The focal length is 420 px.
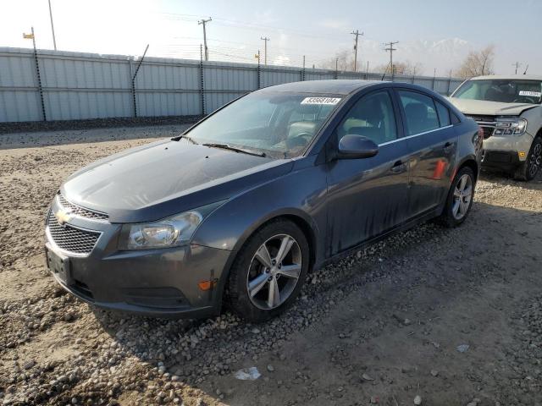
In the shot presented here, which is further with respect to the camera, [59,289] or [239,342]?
[59,289]

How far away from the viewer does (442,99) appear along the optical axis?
16.1 feet

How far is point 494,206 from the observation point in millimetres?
6094

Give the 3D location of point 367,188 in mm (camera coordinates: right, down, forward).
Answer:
(824, -126, 3607)

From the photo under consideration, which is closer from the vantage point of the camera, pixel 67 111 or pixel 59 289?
pixel 59 289

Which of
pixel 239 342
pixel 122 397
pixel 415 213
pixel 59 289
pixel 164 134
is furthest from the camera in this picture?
pixel 164 134

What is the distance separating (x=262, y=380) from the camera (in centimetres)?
254

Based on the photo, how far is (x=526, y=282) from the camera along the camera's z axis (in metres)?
3.83

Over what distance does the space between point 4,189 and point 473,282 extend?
21.8 feet

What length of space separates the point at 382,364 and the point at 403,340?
33 cm

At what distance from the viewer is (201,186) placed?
2783 millimetres

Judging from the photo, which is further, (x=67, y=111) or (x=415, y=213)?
(x=67, y=111)

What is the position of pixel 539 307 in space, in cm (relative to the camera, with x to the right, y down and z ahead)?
(213, 83, 338)

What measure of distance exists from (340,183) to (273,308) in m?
1.10

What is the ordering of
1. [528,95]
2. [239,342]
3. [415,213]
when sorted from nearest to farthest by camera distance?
1. [239,342]
2. [415,213]
3. [528,95]

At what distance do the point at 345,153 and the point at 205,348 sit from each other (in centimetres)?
174

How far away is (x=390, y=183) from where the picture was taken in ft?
12.6

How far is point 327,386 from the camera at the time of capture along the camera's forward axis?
2.49 meters

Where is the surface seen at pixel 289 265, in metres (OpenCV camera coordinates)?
(0.14, 0.46, 3.16)

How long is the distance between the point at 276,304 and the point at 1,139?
12.9m

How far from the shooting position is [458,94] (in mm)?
8977

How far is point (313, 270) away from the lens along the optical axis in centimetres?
335

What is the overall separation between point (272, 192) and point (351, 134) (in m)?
0.95
